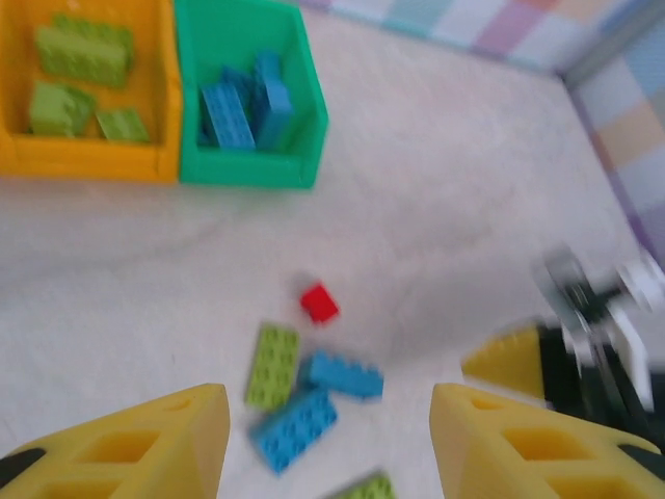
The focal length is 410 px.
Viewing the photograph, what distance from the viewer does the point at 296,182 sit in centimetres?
37.4

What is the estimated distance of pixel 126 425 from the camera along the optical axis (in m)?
0.07

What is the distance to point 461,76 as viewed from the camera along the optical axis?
2.030ft

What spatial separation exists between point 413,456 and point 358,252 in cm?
19.1

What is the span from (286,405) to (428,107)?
430 millimetres

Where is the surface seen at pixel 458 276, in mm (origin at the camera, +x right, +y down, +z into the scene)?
(147, 28, 453)

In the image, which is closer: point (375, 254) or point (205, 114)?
point (205, 114)

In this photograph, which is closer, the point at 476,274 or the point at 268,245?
the point at 268,245

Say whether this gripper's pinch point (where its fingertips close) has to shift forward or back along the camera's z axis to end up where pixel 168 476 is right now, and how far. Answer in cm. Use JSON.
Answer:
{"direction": "back", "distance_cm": 3.2}

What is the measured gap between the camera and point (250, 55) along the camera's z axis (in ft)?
1.40

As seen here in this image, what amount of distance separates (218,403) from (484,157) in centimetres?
55.7

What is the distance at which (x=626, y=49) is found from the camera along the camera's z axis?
0.72 meters

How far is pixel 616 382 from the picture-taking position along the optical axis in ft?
0.70

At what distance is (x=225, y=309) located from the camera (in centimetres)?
33.3

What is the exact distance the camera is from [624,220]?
65.0 cm

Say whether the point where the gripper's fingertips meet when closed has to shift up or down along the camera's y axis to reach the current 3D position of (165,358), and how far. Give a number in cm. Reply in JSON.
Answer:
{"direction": "down", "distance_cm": 4.4}

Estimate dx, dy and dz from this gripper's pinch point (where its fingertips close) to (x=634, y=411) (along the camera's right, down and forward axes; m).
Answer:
(0.147, 0.042, 0.101)

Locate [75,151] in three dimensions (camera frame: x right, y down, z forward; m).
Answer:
(-0.180, -0.071, 0.290)

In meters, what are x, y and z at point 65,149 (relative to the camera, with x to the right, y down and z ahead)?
(-0.185, -0.072, 0.287)

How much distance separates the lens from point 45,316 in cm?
28.0

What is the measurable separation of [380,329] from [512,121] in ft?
1.44

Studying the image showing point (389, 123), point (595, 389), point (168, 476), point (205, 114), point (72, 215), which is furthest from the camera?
point (389, 123)

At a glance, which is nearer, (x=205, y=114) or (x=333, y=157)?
(x=205, y=114)

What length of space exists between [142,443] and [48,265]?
0.28 metres

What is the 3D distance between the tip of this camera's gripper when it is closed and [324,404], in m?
0.23

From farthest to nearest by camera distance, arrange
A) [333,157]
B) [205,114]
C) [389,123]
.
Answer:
[389,123] > [333,157] > [205,114]

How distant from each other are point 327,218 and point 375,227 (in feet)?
0.18
